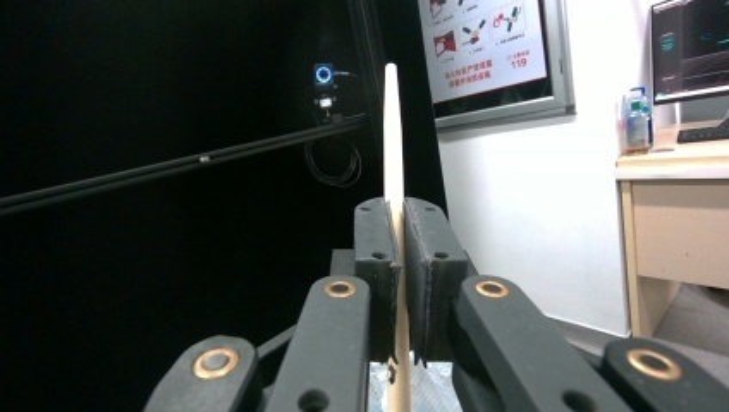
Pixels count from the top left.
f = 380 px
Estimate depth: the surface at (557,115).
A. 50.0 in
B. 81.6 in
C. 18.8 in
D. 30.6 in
A

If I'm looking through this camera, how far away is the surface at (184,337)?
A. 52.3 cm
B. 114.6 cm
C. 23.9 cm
B

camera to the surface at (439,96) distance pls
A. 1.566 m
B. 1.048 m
A

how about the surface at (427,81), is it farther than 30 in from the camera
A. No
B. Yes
B

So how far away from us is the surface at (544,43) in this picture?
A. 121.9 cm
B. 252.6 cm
A

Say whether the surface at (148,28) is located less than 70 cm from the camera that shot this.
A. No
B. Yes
A

